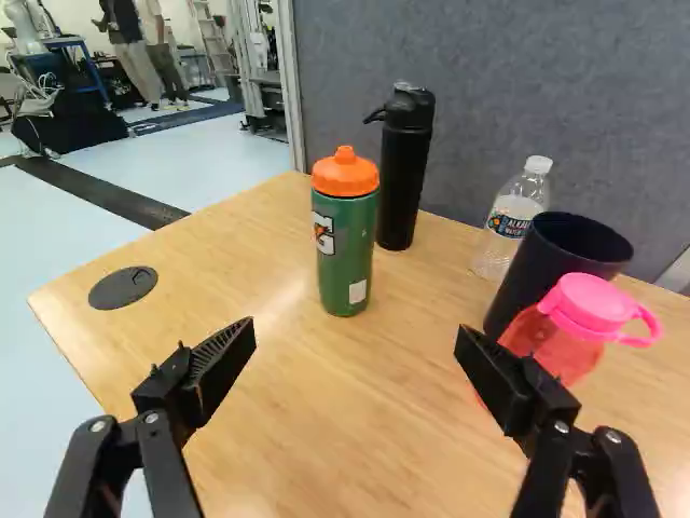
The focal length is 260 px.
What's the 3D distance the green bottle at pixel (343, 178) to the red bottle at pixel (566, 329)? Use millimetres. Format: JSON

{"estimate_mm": 215}

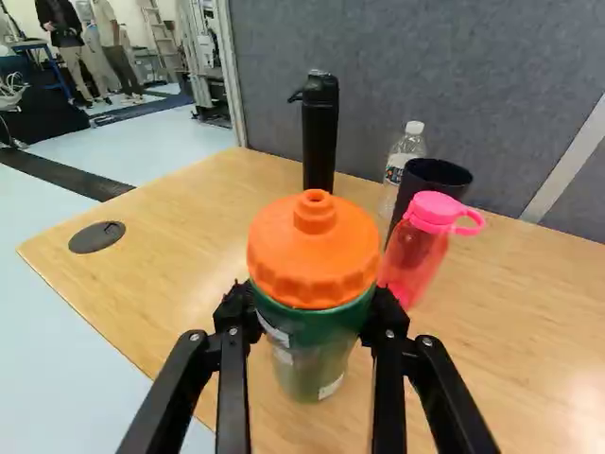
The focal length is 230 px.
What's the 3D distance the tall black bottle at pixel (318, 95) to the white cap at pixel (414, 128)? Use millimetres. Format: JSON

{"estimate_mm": 176}

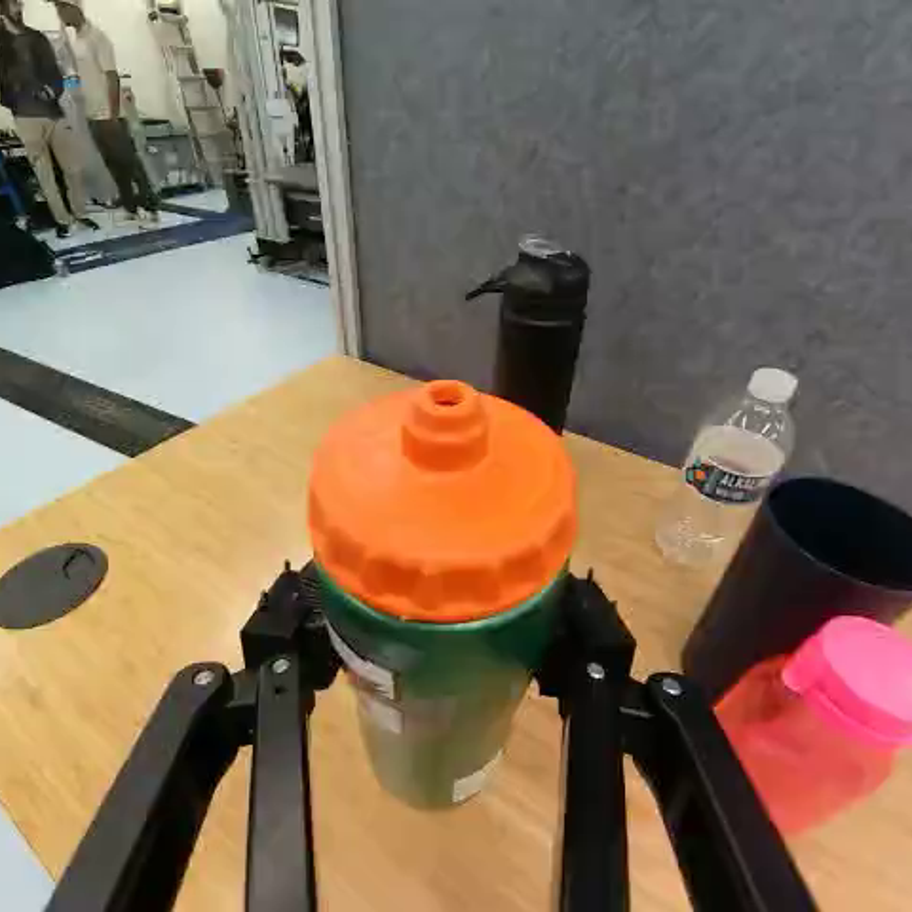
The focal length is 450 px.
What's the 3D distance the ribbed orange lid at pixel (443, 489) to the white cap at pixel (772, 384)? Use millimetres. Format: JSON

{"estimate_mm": 334}

